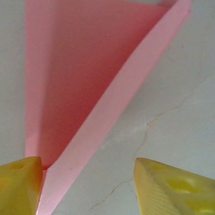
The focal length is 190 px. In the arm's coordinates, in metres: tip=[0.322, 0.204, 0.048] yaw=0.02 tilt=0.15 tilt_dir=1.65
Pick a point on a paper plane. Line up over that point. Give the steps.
Paper plane: pixel (78, 79)
Where the gripper would land: (89, 134)
Error right in the picture ≈ -0.006 m
Error up in the picture ≈ 0.037 m
Picture right, in the arm's axes = (cos(yaw), sin(yaw)) = (cos(0.02), sin(0.02)) = (1.000, 0.020)
Picture up, in the arm's axes = (-sin(yaw), cos(yaw)) = (-0.020, 1.000)
Move = error right * picture right + error up * picture up = -0.006 * (1.000, 0.020) + 0.037 * (-0.020, 1.000) = (-0.007, 0.037) m
Target = tip + move = (0.322, 0.204) + (-0.007, 0.037) = (0.315, 0.241) m
Length of the move = sqrt((-0.007)^2 + 0.037^2) = 0.038 m
Lined up before moving (within 0.02 m)? 0.038 >= 0.02, so no
